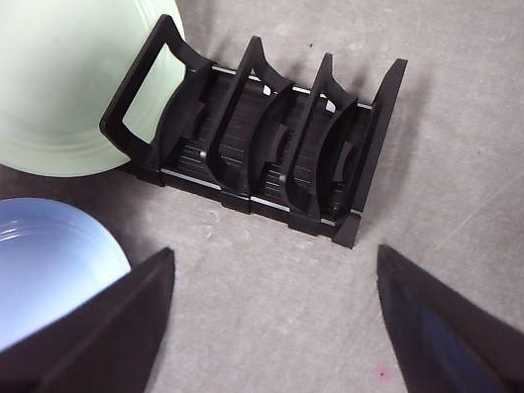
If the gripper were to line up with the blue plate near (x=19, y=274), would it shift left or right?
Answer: Left, that's it.
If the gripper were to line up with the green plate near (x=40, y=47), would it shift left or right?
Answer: Left, that's it.
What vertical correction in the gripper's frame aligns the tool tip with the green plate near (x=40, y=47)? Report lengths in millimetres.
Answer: Shift 26 millimetres up.
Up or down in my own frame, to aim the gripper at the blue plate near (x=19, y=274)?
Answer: Shift down.
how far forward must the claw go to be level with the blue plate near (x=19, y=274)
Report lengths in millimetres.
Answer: About 178 millimetres, forward only.
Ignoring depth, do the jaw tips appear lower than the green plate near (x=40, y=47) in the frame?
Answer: Yes.
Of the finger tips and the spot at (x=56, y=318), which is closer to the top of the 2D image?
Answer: The finger tips are nearer the top of the 2D image than the spot at (x=56, y=318).
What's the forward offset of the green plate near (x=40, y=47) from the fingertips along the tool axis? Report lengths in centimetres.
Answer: 23.1 centimetres ahead.
